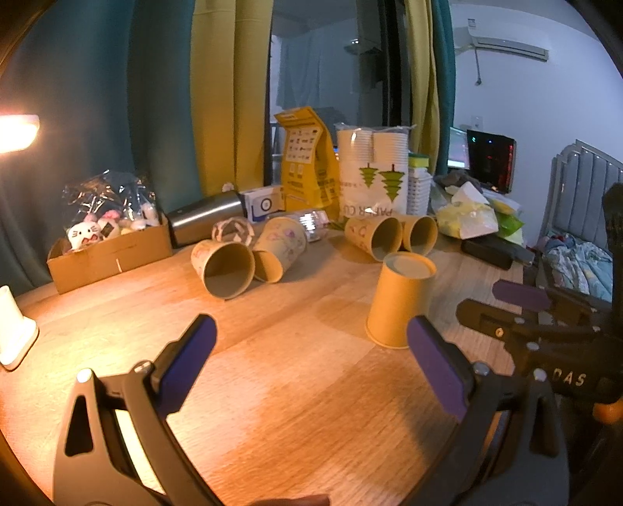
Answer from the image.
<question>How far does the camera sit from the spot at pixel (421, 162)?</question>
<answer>44 cm.</answer>
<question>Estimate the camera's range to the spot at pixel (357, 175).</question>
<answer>44 cm.</answer>
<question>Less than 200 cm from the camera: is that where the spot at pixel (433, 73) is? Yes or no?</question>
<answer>Yes.</answer>
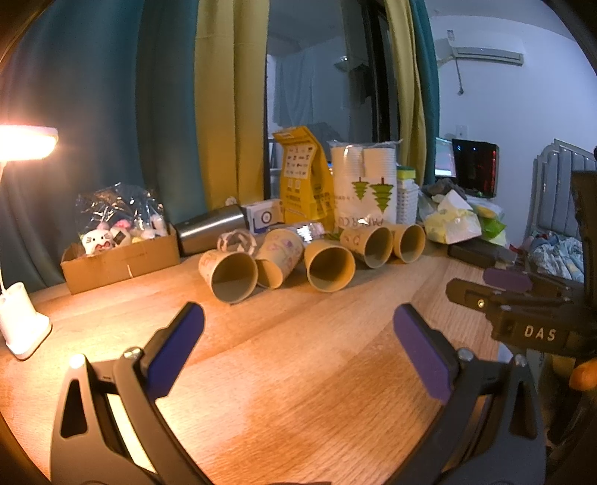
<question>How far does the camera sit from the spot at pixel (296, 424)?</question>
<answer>14 cm.</answer>
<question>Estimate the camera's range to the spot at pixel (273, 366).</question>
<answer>20 cm.</answer>
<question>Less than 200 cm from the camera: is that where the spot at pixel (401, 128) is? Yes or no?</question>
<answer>Yes.</answer>
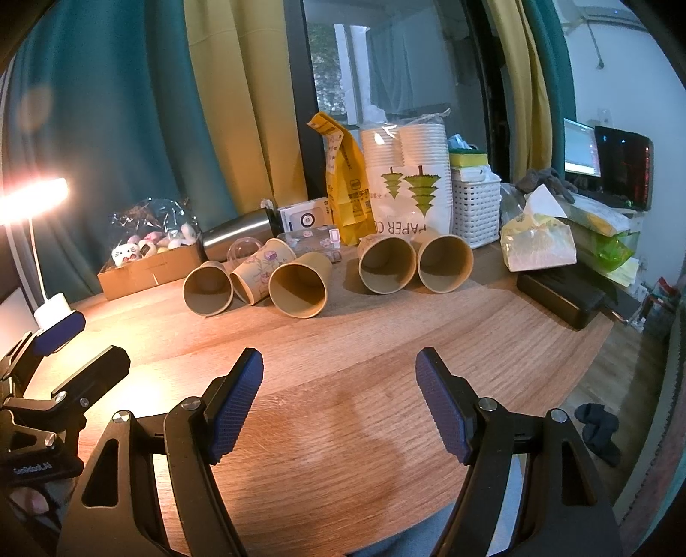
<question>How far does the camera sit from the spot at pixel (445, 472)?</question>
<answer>13 cm.</answer>
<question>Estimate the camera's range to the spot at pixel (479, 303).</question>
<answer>28 cm.</answer>
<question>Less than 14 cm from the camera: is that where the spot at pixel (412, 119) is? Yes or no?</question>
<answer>No.</answer>
